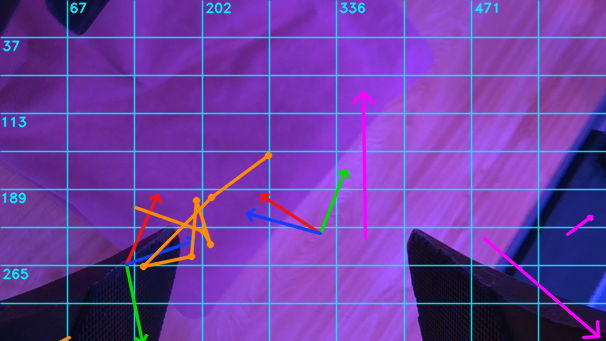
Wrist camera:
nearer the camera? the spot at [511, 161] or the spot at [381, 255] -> spot at [381, 255]
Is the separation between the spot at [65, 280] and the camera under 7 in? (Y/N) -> Y
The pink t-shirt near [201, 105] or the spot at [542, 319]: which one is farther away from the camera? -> pink t-shirt near [201, 105]
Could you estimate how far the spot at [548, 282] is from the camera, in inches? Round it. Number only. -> 15
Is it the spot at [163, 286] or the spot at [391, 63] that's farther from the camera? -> spot at [391, 63]
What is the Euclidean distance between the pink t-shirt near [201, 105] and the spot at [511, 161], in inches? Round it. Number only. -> 10
